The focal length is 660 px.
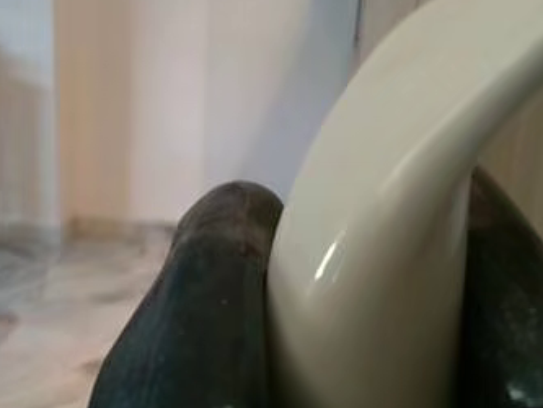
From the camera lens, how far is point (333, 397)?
0.061m

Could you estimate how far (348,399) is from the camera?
0.199 ft

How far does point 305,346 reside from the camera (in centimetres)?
6.1

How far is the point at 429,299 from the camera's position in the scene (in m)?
0.059

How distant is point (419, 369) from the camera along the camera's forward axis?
61mm

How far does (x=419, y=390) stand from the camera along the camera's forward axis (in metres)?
0.062

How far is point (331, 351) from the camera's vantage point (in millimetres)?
60

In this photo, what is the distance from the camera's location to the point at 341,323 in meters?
0.059
